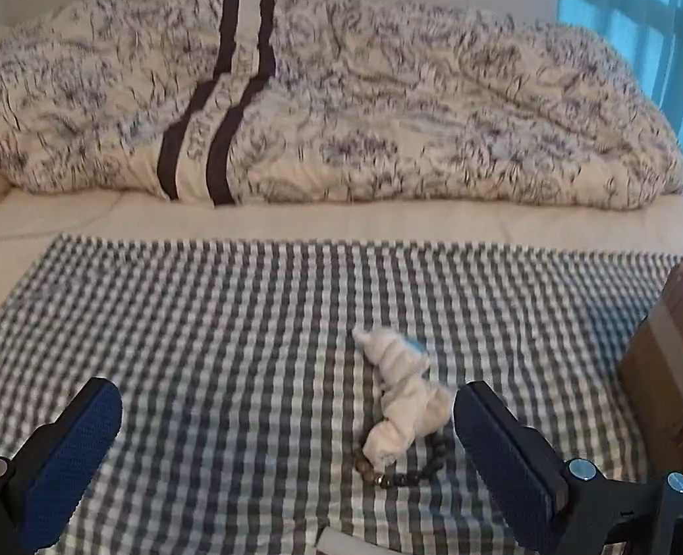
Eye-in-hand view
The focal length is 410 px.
In this photo, of the spot at (113,378) and the spot at (153,126), the more distant one is the spot at (153,126).
The spot at (99,73) and the spot at (113,378) sit about 671 mm from each other.
Measured point to point, the spot at (93,255) and the spot at (563,41) are 1031 mm apart.
Looking through the camera, the spot at (99,73) is about 663 mm away.
The direct distance between the spot at (456,137) and the spot at (574,226) works out to 240 mm.
In the comparison between the spot at (563,41) and the spot at (456,137), the closer to the camera is the spot at (456,137).
Measured from the camera, the spot at (574,226) is 576 mm away.
